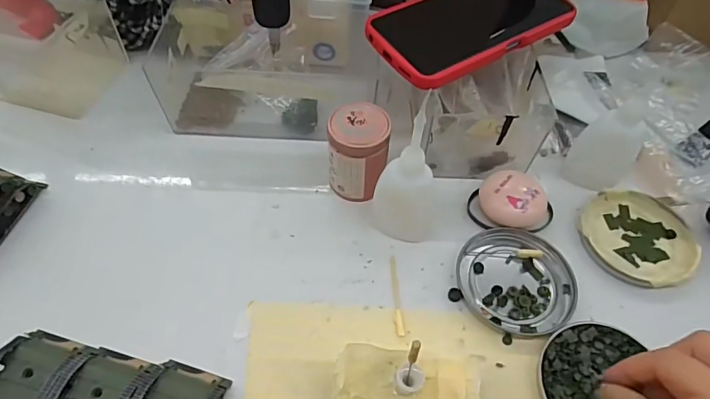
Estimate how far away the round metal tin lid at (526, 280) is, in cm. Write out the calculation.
Edges: (456, 282), (577, 282)
True size ~ 8.4 cm
Size in pixels = 577 - 456 = 121 px
Focal length ~ 460 px
Distance from the camera = focal length * true size / size in pixels = 460 * 8.4 / 121 = 31.9 cm
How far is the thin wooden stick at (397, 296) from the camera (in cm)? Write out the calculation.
Edges: (390, 256), (401, 337)
True size ~ 5.6 cm
Size in pixels = sqrt((401 - 390)**2 + (337 - 256)**2) = 82 px
Distance from the camera = focal length * true size / size in pixels = 460 * 5.6 / 82 = 31.4 cm
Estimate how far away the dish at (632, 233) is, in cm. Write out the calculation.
Edges: (580, 239), (696, 239)
True size ~ 8.6 cm
Size in pixels = 696 - 580 = 116 px
Distance from the camera = focal length * true size / size in pixels = 460 * 8.6 / 116 = 34.1 cm
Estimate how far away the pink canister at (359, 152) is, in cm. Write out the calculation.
Edges: (359, 102), (359, 201)
True size ~ 7.5 cm
Size in pixels = 201 - 102 = 99 px
Distance from the camera = focal length * true size / size in pixels = 460 * 7.5 / 99 = 34.8 cm
